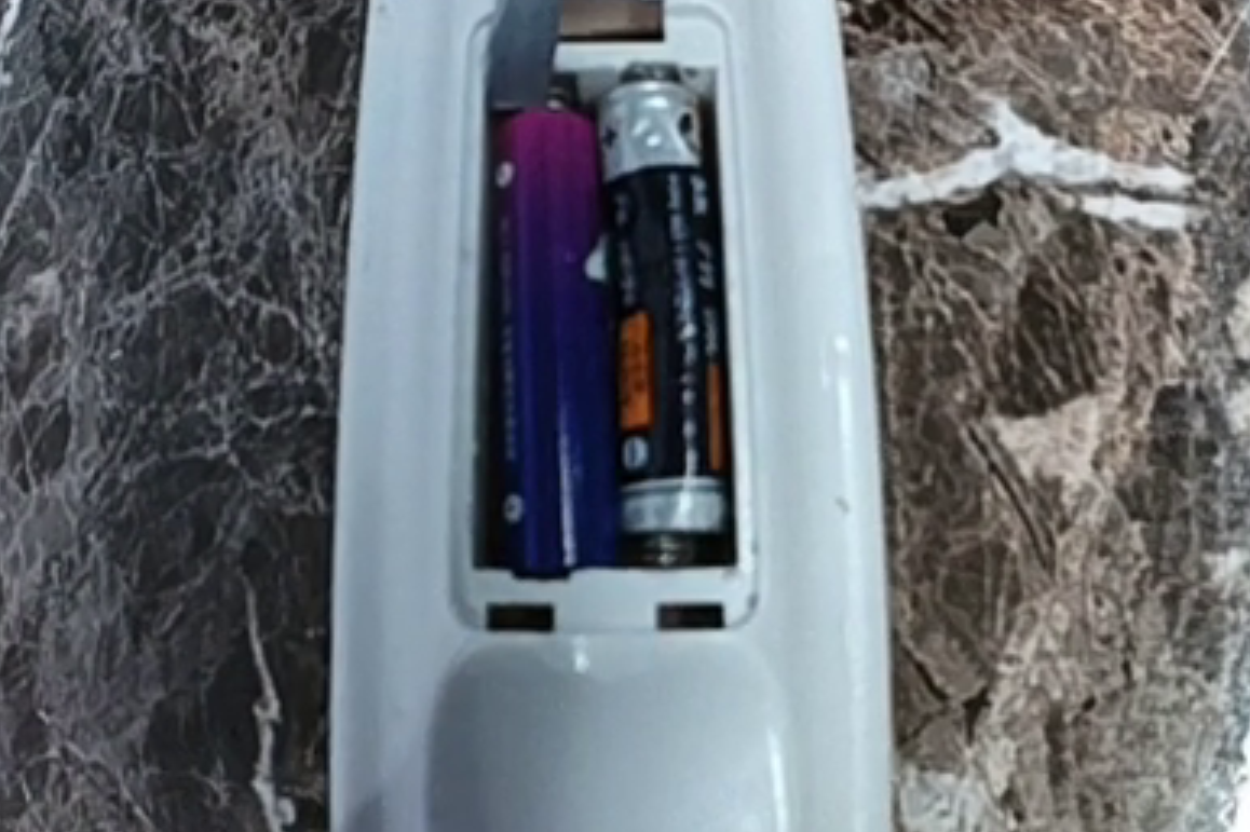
Question: Along whichever side is longest, how long is the dark battery at column 655, row 127? Round it. Use a full sentence.
Answer: The real-world length of the dark battery at column 655, row 127 comes to approximately 0.04 m.

Question: Please estimate how far the purple battery at column 561, row 500 lies from the dark battery at column 655, row 127. Round it. Use a full sentence.
Answer: The direct distance between the purple battery at column 561, row 500 and the dark battery at column 655, row 127 works out to 0.03 m.

Question: Let me know the length of the purple battery at column 561, row 500. Round it. Use a full sentence.
Answer: Tip to tip, the purple battery at column 561, row 500 measures about 0.04 m.

